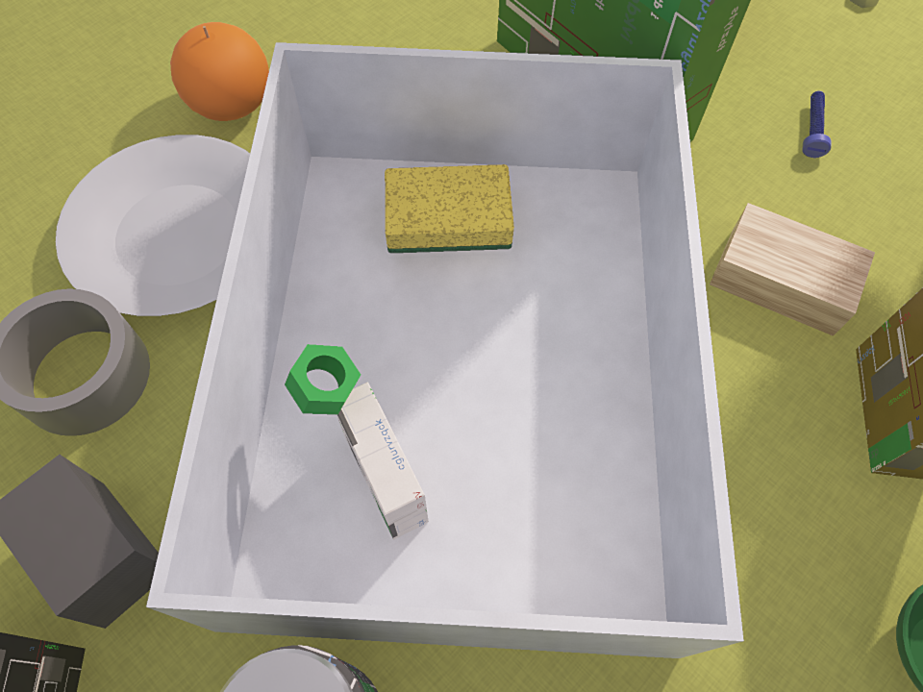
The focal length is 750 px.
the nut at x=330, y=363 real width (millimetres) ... 38
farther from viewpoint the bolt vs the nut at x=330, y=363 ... bolt
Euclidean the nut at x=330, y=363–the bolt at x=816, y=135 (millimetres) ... 468
